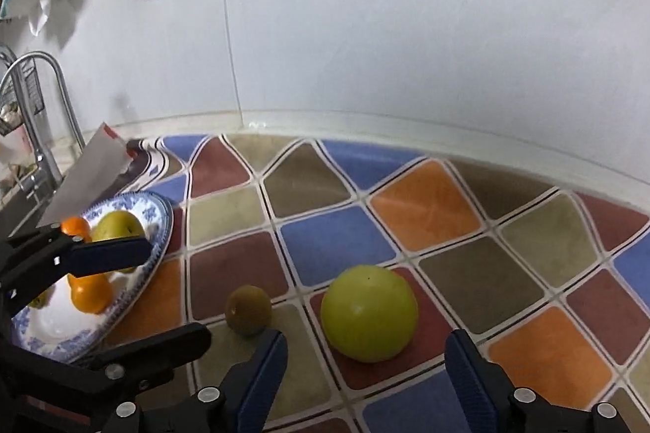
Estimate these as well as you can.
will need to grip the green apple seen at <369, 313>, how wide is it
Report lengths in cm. Close to 4.8 centimetres.
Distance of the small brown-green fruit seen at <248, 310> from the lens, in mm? Roughly 155 millimetres.
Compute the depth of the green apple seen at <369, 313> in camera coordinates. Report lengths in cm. The green apple seen at <369, 313> sits about 13.7 centimetres away.
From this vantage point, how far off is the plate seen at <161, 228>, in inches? 8.6 inches.
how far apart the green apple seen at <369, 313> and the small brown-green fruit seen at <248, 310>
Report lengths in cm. Just about 6.8 centimetres.
